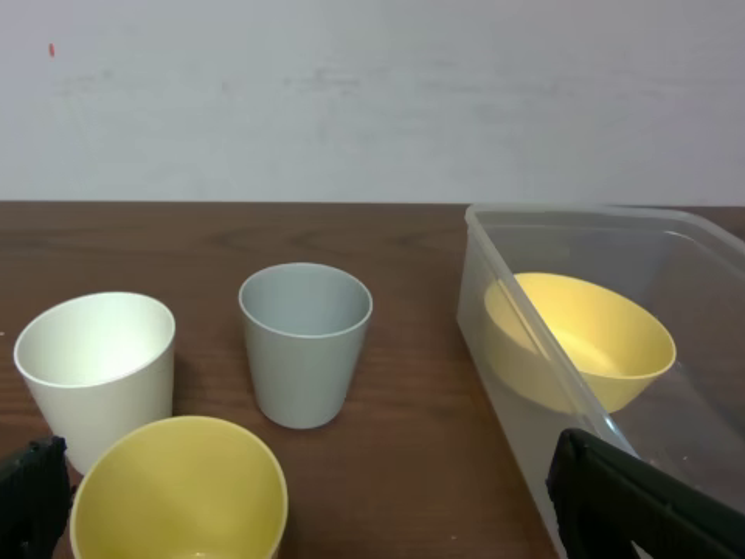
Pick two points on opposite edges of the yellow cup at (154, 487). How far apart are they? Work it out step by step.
True size ≈ 7.5 cm
Opposite edges: (79, 487), (284, 487)
Size in the image = 284 - 79 = 205 px
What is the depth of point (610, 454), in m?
0.07
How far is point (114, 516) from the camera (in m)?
0.20
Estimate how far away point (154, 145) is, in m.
0.56
